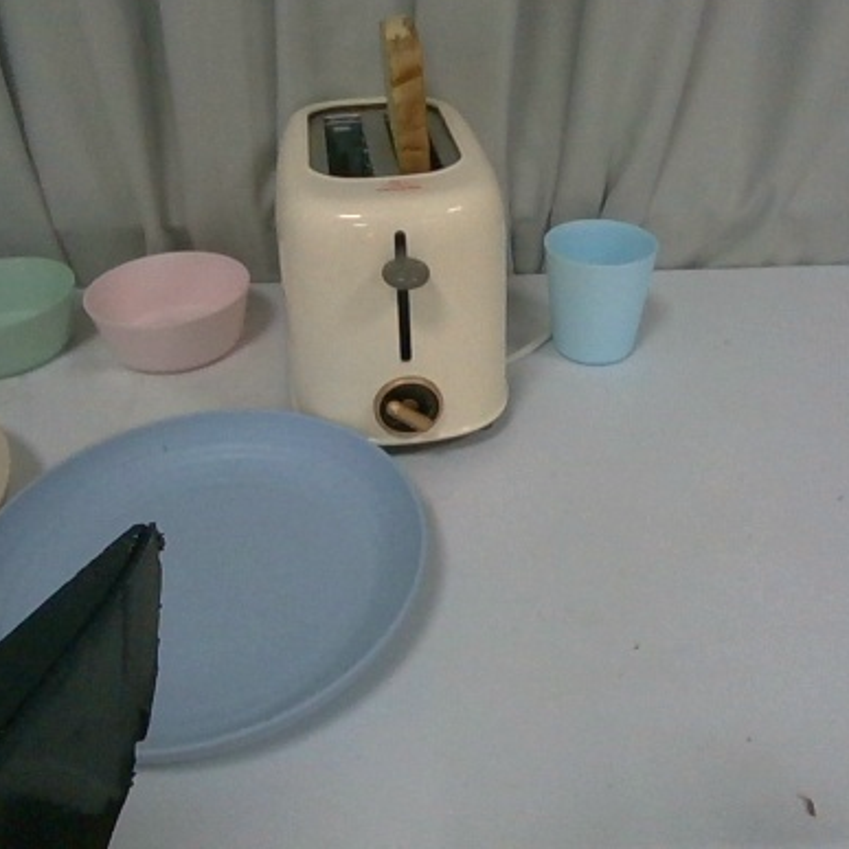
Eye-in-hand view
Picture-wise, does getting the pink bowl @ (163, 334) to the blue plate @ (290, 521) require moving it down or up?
down
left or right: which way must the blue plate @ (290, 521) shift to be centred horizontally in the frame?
right
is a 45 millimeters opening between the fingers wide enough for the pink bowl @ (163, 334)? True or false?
false
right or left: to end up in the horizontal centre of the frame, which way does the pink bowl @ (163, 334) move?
right
